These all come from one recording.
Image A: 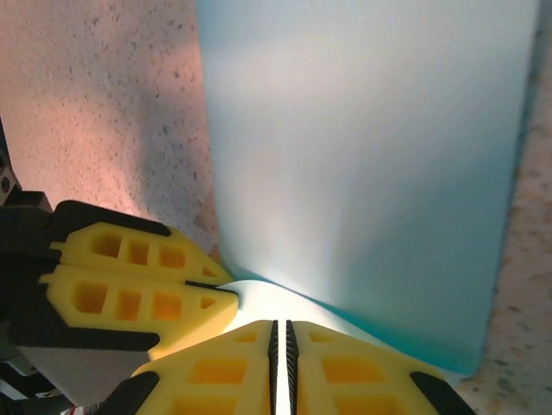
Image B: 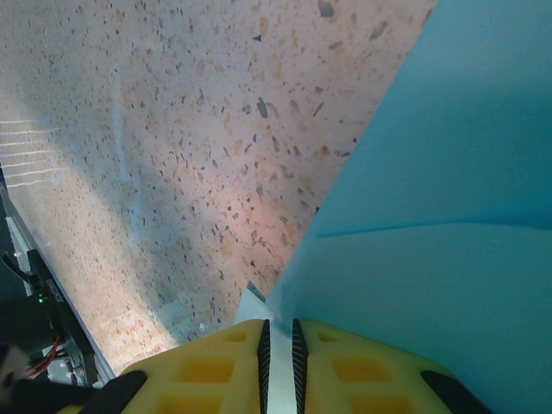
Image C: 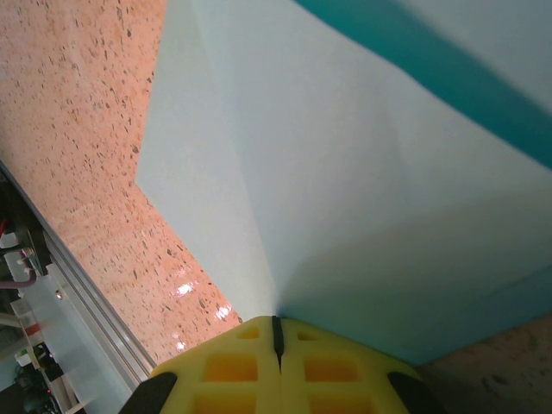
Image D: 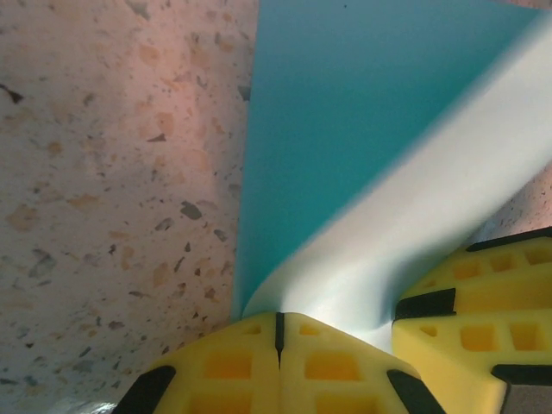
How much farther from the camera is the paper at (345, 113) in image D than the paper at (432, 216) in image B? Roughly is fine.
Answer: 1 inch
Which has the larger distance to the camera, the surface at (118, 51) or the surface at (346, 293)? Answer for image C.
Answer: The surface at (118, 51)
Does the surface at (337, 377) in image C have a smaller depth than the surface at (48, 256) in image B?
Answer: Yes
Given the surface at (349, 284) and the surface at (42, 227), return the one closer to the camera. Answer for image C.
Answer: The surface at (349, 284)
